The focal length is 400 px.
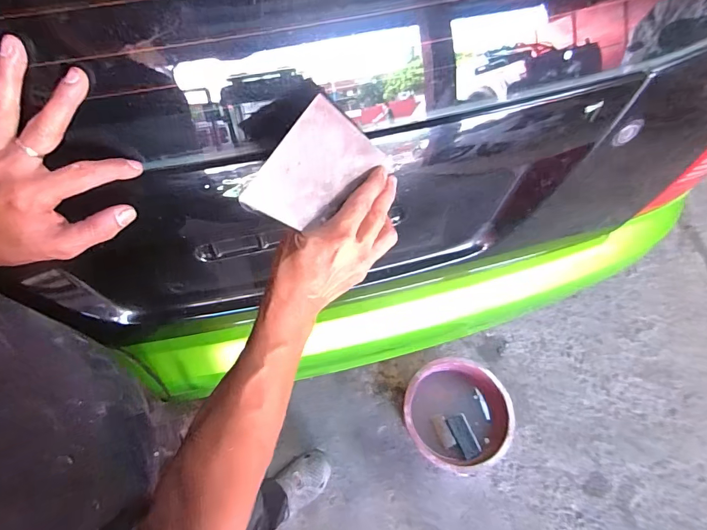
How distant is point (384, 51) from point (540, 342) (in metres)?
1.100

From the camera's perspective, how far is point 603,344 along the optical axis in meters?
1.485

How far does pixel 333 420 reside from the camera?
1.288m

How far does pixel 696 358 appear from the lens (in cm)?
150.7

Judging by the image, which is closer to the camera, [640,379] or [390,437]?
[390,437]

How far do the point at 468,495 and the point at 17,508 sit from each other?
1309 millimetres

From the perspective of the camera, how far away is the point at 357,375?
1.330 metres

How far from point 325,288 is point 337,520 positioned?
111.3cm

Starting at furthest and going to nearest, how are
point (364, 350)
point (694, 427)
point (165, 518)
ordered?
point (694, 427) → point (364, 350) → point (165, 518)

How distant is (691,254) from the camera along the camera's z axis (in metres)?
1.678

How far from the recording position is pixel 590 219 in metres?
0.695

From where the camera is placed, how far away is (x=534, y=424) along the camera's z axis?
4.401ft

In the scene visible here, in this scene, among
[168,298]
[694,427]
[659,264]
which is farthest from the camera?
[659,264]

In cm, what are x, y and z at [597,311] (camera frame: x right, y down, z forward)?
(88.4, 17.1, 153.5)

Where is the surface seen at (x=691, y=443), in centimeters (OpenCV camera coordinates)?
(107.6, 57.2, 137.1)

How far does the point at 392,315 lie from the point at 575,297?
3.700 ft

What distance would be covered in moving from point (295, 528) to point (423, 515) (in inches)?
14.92

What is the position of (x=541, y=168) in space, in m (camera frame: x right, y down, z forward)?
(0.232, -0.120, 0.520)

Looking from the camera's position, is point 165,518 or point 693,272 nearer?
point 165,518

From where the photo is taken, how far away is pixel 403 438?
128.4cm

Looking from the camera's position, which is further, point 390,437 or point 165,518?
point 390,437

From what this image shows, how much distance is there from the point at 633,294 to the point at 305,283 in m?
1.632

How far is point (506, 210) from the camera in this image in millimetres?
568
